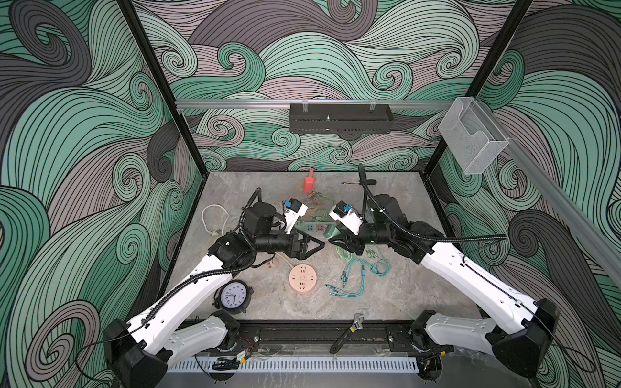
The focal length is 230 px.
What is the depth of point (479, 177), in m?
0.920
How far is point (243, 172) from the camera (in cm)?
123.7
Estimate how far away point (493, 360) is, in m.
0.713
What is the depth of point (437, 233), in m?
0.507
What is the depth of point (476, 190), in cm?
93.4
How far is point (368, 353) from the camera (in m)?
0.728
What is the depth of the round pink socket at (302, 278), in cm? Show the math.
Opposite edges: (292, 289), (313, 268)
Actual span ≈ 10.4 cm
Span in the image = √((313 − 292)² + (289 − 268)²) = 30 px
Distance = focal length × actual span ÷ span in the image = 230 × 10.4 ÷ 30 = 79.7 cm
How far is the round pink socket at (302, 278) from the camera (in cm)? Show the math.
Opposite edges: (292, 268), (313, 289)
Actual span ≈ 10.6 cm
Span in the image = √((313 − 292)² + (289 − 268)²) = 30 px
Distance = focal length × actual span ÷ span in the image = 230 × 10.6 ÷ 30 = 81.3 cm
